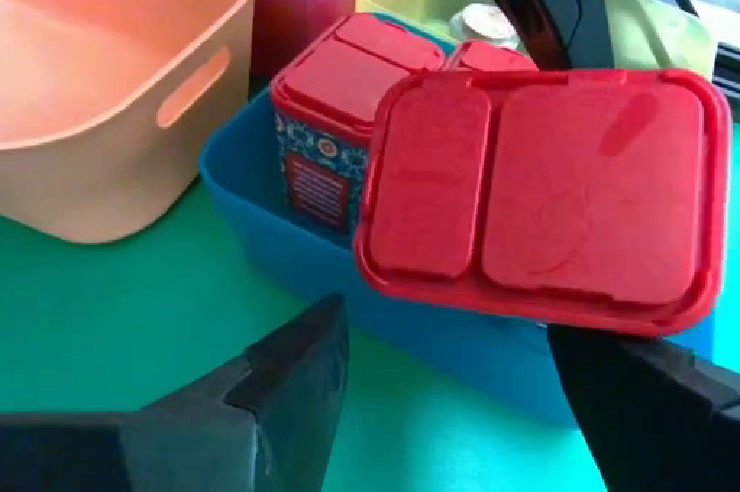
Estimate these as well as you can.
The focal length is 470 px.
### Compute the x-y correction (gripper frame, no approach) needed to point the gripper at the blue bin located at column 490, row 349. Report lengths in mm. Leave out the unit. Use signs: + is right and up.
(16, -39)

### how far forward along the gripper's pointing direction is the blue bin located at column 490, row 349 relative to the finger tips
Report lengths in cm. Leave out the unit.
4.2

